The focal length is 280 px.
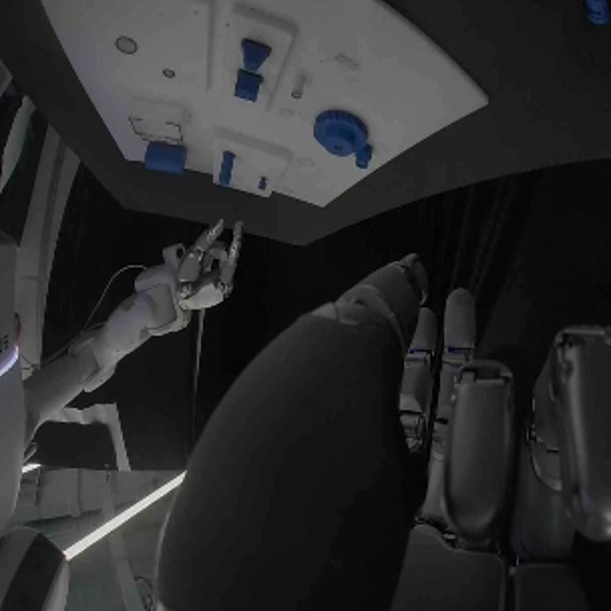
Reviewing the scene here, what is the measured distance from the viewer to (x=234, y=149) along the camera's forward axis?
0.36 metres

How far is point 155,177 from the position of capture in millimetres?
533

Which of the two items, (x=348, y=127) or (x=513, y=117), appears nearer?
(x=513, y=117)

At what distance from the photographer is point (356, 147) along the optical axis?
0.984 ft

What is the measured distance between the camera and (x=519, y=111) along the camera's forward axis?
17.8cm

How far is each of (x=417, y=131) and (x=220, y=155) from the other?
263mm

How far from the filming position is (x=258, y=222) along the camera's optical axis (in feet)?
2.47

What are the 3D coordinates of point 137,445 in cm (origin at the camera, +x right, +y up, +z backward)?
(-91.0, -53.5, -124.0)

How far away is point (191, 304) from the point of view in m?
0.53

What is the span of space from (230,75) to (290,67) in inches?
2.19

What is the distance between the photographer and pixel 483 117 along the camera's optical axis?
20.8cm

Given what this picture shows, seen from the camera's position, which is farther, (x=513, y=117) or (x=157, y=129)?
(x=157, y=129)

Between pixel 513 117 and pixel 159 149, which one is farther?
pixel 159 149

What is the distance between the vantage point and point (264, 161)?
37.9cm

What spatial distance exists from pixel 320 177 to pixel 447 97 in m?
0.24

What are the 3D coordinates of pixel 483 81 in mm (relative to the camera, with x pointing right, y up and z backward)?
(136, 159, -172)

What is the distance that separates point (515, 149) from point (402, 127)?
12.4 centimetres

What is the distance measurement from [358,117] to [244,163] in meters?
0.19

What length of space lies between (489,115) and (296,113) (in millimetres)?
198

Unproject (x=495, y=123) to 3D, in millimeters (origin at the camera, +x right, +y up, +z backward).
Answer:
(173, 152, -206)

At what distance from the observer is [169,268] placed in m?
0.53
